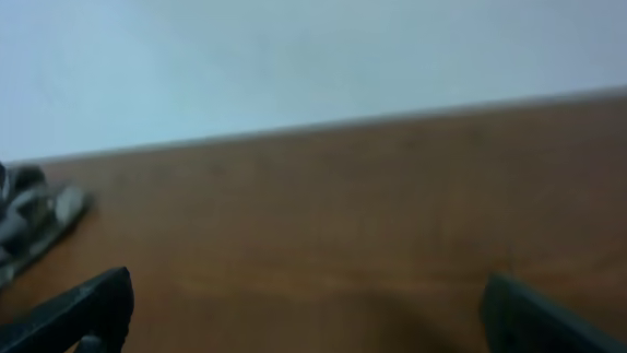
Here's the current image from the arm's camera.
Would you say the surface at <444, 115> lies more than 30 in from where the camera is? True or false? false
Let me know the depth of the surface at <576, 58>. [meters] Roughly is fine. approximately 0.50 m
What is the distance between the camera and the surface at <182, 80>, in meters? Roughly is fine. approximately 0.63 m
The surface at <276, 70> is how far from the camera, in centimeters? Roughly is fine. approximately 59 cm
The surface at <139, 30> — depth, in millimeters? approximately 586 mm
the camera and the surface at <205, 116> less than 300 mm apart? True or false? false
